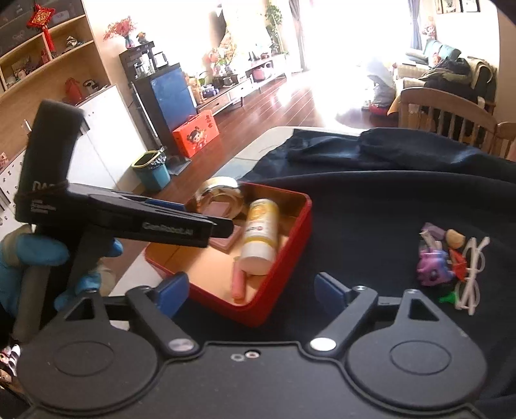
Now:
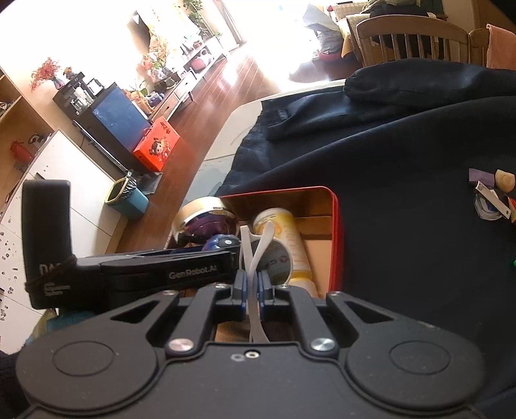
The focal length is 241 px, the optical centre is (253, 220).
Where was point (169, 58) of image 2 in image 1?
[235, 60]
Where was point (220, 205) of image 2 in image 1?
[234, 185]
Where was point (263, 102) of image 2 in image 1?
[295, 130]
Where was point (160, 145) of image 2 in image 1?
[199, 135]
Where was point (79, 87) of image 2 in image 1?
[146, 54]
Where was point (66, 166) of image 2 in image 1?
[110, 120]
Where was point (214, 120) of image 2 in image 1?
[254, 131]
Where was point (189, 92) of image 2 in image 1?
[242, 98]
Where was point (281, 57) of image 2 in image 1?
[335, 95]
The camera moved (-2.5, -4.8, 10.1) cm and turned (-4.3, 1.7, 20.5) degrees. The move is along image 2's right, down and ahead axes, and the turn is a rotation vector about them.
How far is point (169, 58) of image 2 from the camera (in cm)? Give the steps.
Same point in image 1: (235, 60)
Lens distortion: too large to triangulate
Depth ≈ 252.5 cm
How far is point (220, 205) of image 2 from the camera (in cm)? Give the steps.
Same point in image 1: (234, 185)
Lens distortion: small
Corrected for the turn = (234, 185) rotated by (4.3, -1.7, -20.5) degrees = (212, 177)
Parallax in y = 177 - 205 = -28 px
Pixels from centre = 177 - 220 = -43 px
Depth = (focal length * move down - pixels from centre * move ahead) / parallax = (241 * (-4.8) - (-43) * 10.1) / (-28) = (-1156.8 - (-434.3)) / (-28) = -722.5 / (-28) = 25.8 cm
